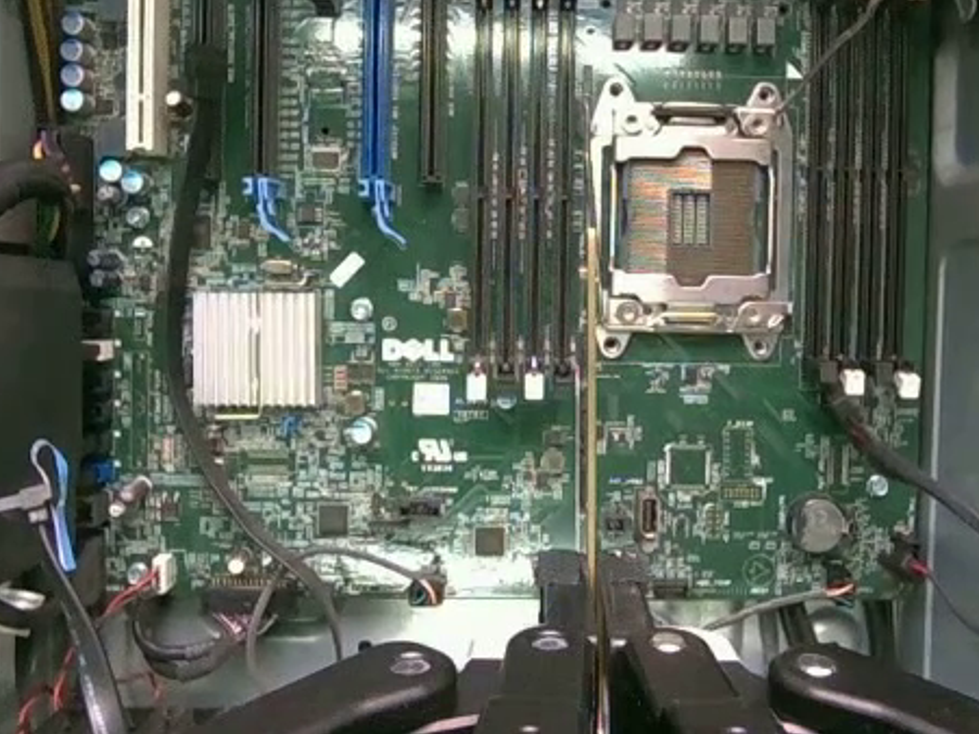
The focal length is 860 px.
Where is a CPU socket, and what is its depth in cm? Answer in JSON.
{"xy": [693, 176], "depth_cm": 31.8}
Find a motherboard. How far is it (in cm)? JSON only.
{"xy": [571, 96], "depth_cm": 31.7}
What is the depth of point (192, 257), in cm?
31.6
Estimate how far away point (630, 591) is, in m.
0.14
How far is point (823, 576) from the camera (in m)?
0.33
